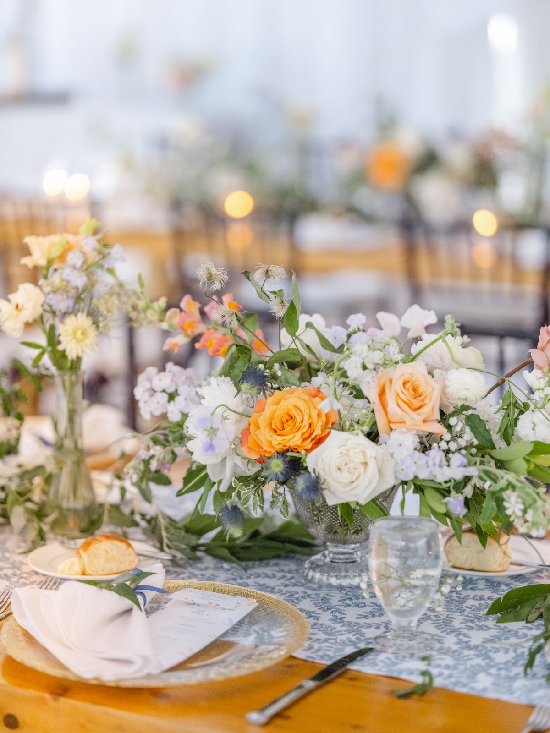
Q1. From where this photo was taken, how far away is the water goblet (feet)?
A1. 4.8

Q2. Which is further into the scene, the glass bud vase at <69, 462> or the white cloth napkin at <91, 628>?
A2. glass bud vase

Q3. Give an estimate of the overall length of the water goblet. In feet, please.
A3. 0.5

